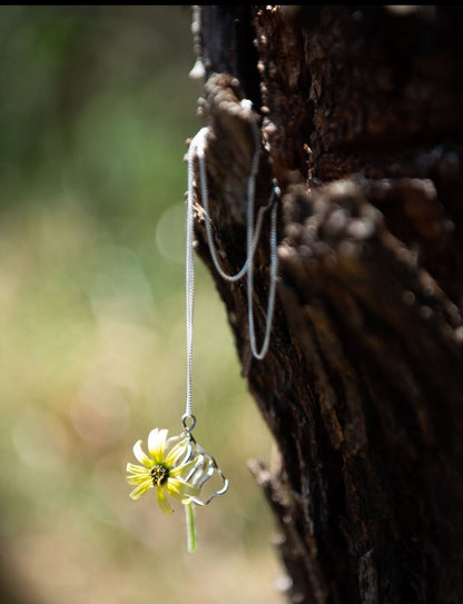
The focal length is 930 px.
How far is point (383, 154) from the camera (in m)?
0.299
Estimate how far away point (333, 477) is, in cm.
33.5
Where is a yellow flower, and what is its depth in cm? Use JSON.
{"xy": [161, 471], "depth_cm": 33.0}
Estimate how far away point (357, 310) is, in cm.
27.8
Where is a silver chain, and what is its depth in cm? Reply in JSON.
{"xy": [246, 266], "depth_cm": 30.9}
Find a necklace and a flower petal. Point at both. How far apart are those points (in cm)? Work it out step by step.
Necklace: at (184, 451), depth: about 33.0 cm
Flower petal: at (157, 444), depth: about 33.0 cm
Difference in the image plane: about 1.0 cm
Depth difference = 33.0 - 33.0 = 0.0 cm
Straight-line distance = sqrt(difference in the image plane^2 + depth difference^2) = sqrt(1.0^2 + 0.0^2) = 1.0 cm
